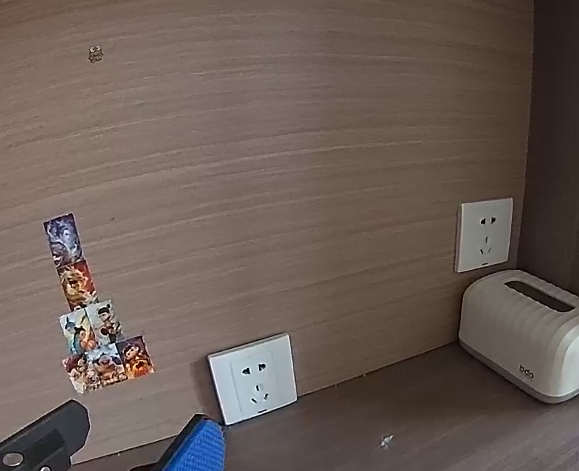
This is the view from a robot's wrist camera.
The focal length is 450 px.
- depth reading for the spot at pixel <34, 277>: 349 mm
- the spot at pixel <239, 126> depth estimate: 383 mm
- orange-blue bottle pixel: no orange-blue bottle in this image
- tissue box (x, y): <533, 334>
- camera-to-white scrap distance: 390 mm
